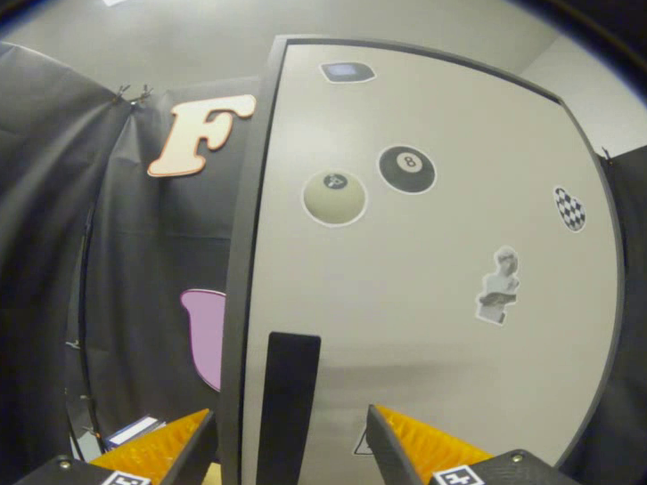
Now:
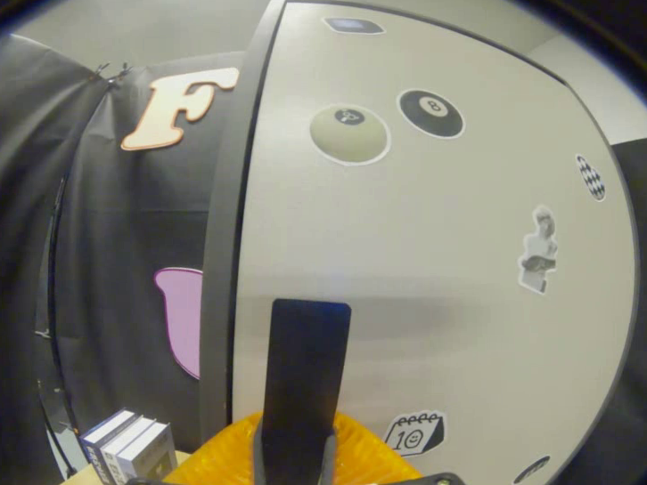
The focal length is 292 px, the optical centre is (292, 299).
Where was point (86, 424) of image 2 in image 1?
[109, 429]
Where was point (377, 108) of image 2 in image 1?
[359, 170]
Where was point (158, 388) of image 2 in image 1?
[180, 398]
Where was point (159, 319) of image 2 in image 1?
[184, 335]
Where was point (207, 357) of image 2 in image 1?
[224, 374]
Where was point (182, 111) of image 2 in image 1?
[203, 139]
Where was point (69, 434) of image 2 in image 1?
[90, 438]
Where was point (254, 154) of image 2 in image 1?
[260, 218]
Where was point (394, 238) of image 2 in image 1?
[368, 286]
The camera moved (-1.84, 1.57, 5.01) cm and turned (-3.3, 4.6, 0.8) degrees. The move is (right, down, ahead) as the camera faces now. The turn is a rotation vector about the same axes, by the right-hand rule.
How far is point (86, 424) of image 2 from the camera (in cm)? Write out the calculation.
Same point in image 1: (109, 429)
Lens distortion: too large to triangulate
Estimated depth ≈ 60.3 cm
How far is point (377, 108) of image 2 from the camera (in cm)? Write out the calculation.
Same point in image 1: (359, 170)
Lens distortion: too large to triangulate
Estimated depth ≈ 13.9 cm
